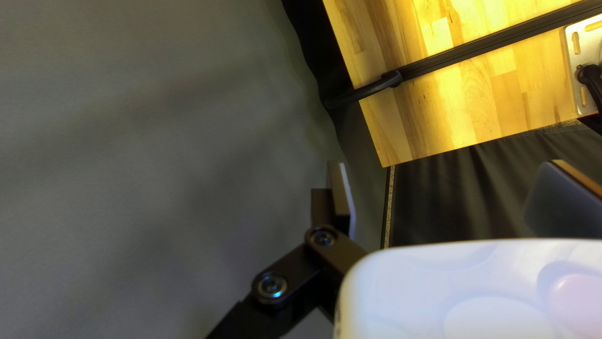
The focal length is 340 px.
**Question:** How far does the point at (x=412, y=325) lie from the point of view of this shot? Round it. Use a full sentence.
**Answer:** The point at (x=412, y=325) appears at a camera distance of 6 centimeters.

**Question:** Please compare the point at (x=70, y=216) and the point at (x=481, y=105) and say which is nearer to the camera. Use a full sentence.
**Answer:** Checking the point at (x=70, y=216) against the point at (x=481, y=105), the one with less depth is the point at (x=70, y=216).

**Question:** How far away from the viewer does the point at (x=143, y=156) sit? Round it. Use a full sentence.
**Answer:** The picture puts the point at (x=143, y=156) at a depth of 30 centimeters.

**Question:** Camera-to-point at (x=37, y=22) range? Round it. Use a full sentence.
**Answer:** The point at (x=37, y=22) appears at a camera distance of 27 centimeters.

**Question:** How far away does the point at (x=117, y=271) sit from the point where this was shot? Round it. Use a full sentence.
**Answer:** The estimated depth of the point at (x=117, y=271) from the camera is 25 centimeters.

